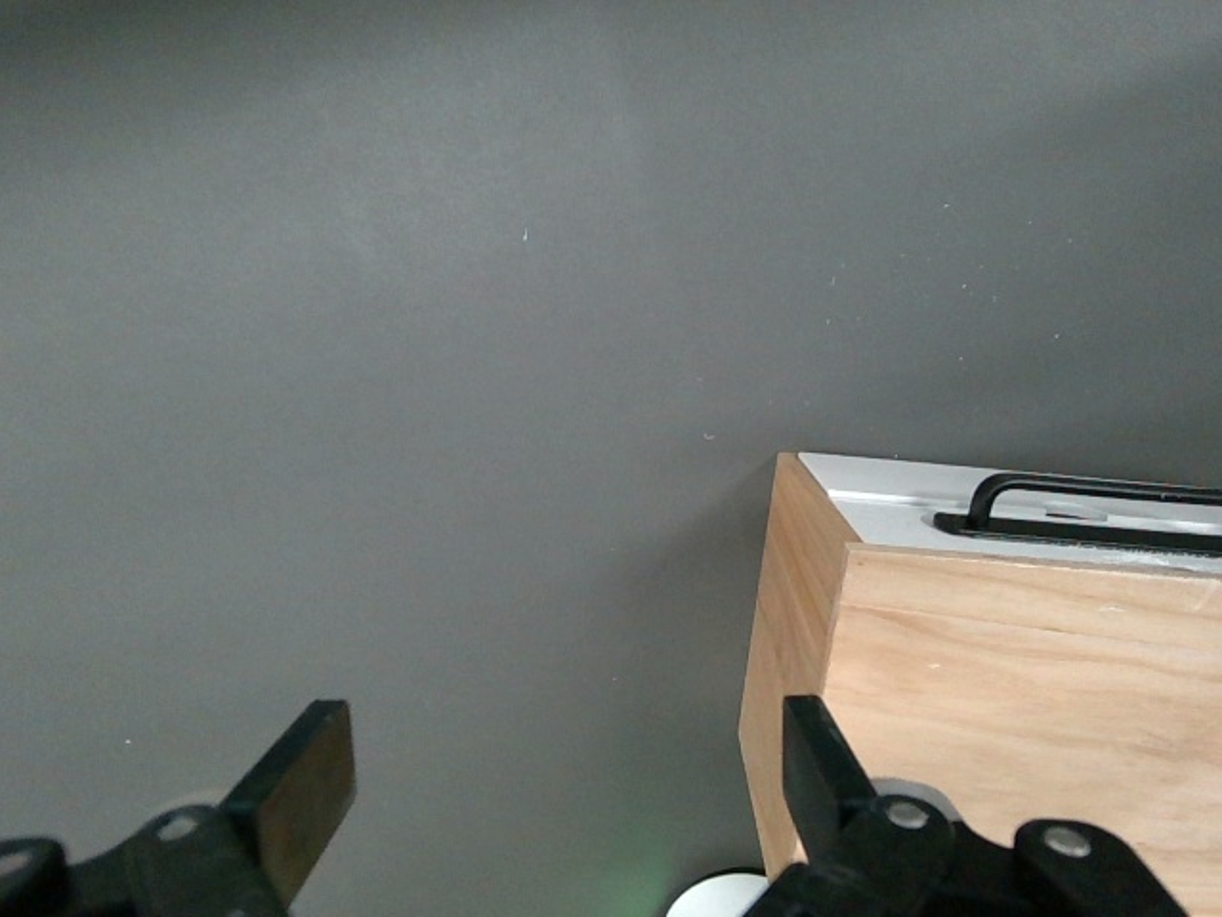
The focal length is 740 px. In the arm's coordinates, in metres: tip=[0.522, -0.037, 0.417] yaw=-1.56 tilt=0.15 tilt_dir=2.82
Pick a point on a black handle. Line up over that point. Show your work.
Black handle: at (978, 524)
Spot straight below the gripper: (630, 421)
Gap right in the image ≈ 0.202 m
Gap up in the image ≈ -0.034 m
Image right, in the arm's axes = (cos(yaw), sin(yaw)) = (cos(-1.56), sin(-1.56)) = (0.011, -1.000)
Image up, in the arm's axes = (-sin(yaw), cos(yaw)) = (1.000, 0.011)
Move = gap right × image right + gap up × image up = 0.202 × (0.011, -1.000) + (-0.034) × (1.000, 0.011) = (-0.032, -0.202) m
Goal = tip + move = (0.522, -0.037) + (-0.032, -0.202) = (0.490, -0.239) m
Length of the move = √((-0.032)² + (-0.202)²) = 0.205 m
Lined up already (within 0.02 m)? 0.205 ≥ 0.02, so no
